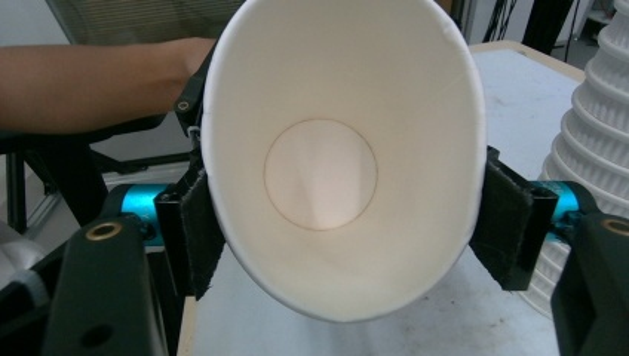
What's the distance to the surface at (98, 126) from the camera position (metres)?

roughly 0.333 metres

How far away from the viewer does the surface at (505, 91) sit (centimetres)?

roughly 45.1 centimetres

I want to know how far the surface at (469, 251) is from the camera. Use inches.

roughly 10.0 inches

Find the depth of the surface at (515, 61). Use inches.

roughly 20.6 inches

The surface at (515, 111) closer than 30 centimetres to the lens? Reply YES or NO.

NO

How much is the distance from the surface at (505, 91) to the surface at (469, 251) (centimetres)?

roughly 30.4 centimetres

